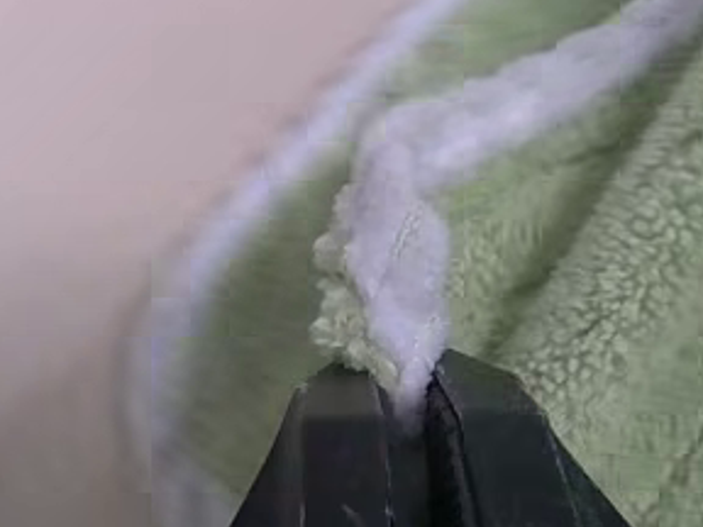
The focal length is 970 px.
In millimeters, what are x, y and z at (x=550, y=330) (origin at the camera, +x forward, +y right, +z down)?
(102, 21, 7)

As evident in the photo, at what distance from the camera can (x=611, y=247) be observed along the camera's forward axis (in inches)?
4.04

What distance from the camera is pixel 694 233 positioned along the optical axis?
10.3 centimetres

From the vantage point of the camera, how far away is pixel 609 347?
101mm

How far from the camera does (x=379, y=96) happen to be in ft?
0.441

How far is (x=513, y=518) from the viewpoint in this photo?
0.067 metres

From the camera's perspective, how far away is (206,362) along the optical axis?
12.7 cm

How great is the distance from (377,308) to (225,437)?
42 mm

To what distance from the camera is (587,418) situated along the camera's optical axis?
0.100 m

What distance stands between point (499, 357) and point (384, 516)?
1.60 inches

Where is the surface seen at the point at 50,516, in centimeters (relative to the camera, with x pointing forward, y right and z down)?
(12.9, -4.1, 3.5)

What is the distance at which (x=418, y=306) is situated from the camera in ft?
0.293

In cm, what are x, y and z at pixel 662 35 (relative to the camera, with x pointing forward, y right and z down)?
(11.7, 3.7, -2.7)

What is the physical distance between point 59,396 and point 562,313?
0.243ft

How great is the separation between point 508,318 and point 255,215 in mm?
43

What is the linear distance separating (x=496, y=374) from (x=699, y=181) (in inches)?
1.44

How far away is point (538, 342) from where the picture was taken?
4.01 inches
